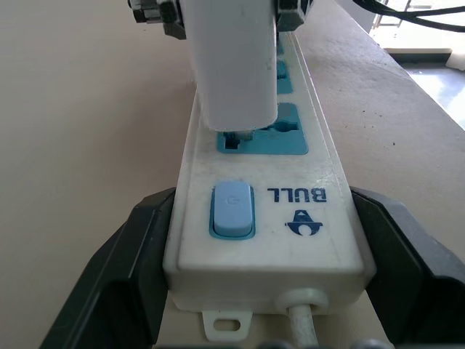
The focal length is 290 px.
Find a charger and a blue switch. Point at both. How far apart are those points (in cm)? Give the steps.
Charger: pixel (232, 65), depth ≈ 7.7 cm
Blue switch: pixel (232, 211), depth ≈ 8.3 cm
Offset in the image plane ≈ 4.0 cm
Depth offset = 8.3 - 7.7 = 0.6 cm
Distance = √(offset in the image plane² + depth offset²) = √(4.0² + 0.6²) = 4.0 cm
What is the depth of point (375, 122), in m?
0.18
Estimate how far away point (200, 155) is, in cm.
10.4
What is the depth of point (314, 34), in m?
0.26
